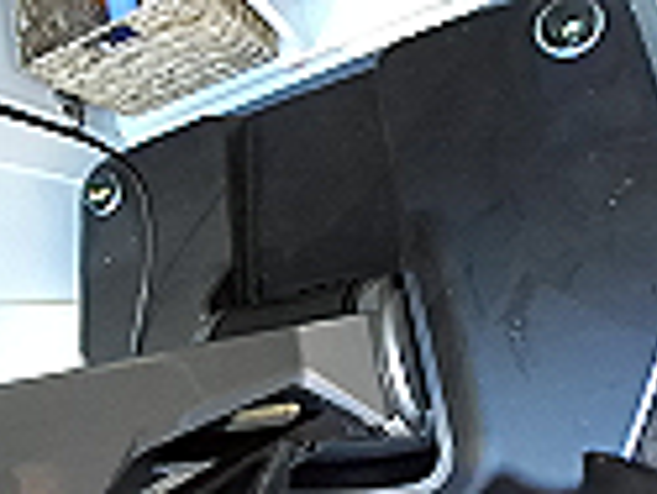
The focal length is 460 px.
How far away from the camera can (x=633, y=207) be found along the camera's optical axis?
0.35 metres

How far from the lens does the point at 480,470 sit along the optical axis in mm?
358

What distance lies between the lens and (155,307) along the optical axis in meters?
0.53

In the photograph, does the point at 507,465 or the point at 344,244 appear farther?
the point at 344,244

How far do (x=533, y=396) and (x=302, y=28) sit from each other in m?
0.60

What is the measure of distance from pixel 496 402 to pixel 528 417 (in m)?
0.03

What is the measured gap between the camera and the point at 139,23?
1.941ft

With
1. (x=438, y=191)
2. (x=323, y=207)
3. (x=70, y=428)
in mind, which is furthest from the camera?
(x=323, y=207)

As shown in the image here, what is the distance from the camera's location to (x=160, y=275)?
0.53 m

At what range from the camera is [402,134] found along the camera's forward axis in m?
0.44

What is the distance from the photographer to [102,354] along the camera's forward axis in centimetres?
54.6

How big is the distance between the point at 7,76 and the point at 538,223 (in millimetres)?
717

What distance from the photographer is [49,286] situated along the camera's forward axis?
2.155 ft

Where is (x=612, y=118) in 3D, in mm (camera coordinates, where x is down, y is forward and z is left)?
(-106, 364, -234)

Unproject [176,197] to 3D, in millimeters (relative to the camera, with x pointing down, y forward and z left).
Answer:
(-58, 546, 177)

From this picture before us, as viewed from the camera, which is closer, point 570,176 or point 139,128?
point 570,176

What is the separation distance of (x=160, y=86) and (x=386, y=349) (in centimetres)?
60.7

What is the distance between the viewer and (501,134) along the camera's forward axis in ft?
1.31

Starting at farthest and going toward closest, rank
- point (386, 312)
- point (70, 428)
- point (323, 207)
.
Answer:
point (323, 207), point (386, 312), point (70, 428)

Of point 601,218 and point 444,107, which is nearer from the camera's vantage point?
point 601,218

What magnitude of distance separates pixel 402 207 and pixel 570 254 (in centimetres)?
15.0

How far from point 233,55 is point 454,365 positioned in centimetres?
55.3

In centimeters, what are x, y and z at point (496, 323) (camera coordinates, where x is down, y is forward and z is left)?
(6.3, 37.3, -14.0)
